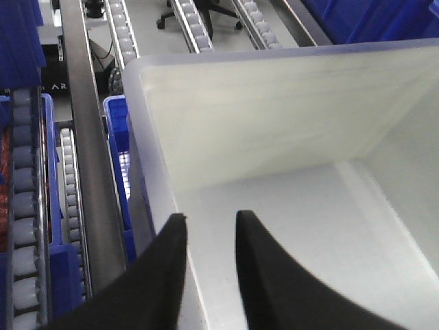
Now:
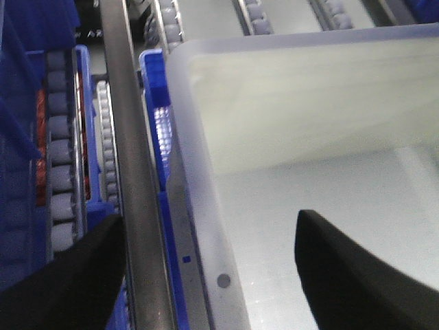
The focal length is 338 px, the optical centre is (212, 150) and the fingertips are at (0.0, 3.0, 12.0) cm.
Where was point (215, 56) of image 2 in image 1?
[164, 67]
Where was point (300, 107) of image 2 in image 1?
[242, 119]
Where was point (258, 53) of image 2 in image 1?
[202, 66]
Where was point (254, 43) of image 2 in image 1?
[198, 58]
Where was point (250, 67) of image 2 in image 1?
[196, 79]
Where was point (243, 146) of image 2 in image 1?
[197, 158]
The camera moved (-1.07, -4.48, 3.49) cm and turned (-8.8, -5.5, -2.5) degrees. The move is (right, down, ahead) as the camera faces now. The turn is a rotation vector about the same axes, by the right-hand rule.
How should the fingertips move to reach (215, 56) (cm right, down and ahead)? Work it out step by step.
In image 1: (164, 67)
Lens distortion: small
Corrected for the turn = (164, 67) rotated by (8.8, 5.5, 2.5) degrees = (200, 9)
Disparity in y = 9 - 56 = -47 px
Pixels from centre = 9 - 150 = -141 px
Depth = (focal length × move down - pixels from centre × move ahead) / disparity = (338 × (-4.48) - (-141) × 3.49) / (-47) = (-1514.24 - (-492.09)) / (-47) = -1022.15 / (-47) = 21.7 cm
Right of the camera = (x - centre x) × depth / focal length = (215 - 212) × 21.7 / 338 = 0.2 cm
Down from the camera = (y - centre y) × depth / focal length = (56 - 150) × 21.7 / 338 = -6.0 cm
From the fingertips = (right, down, depth) - fingertips = (0.2, -6.0, 21.7) - (0.0, 3.0, 12.0) = (0.2, -9.0, 9.7) cm
Between the fingers? no
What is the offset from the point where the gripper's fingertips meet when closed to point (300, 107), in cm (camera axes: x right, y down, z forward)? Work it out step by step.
In image 1: (242, 119)
Lens distortion: small
Corrected for the turn = (242, 119) rotated by (8.8, 5.5, 2.5) degrees = (279, 67)
Disparity in y = 67 - 107 = -40 px
Pixels from centre = 67 - 150 = -83 px
Depth = (focal length × move down - pixels from centre × move ahead) / disparity = (338 × (-4.48) - (-83) × 3.49) / (-40) = (-1514.24 - (-289.67)) / (-40) = -1224.57 / (-40) = 30.6 cm
Right of the camera = (x - centre x) × depth / focal length = (300 - 212) × 30.6 / 338 = 8.0 cm
Down from the camera = (y - centre y) × depth / focal length = (107 - 150) × 30.6 / 338 = -3.9 cm
From the fingertips = (right, down, depth) - fingertips = (8.0, -3.9, 30.6) - (0.0, 3.0, 12.0) = (8.0, -6.9, 18.6) cm
Between the fingers? no
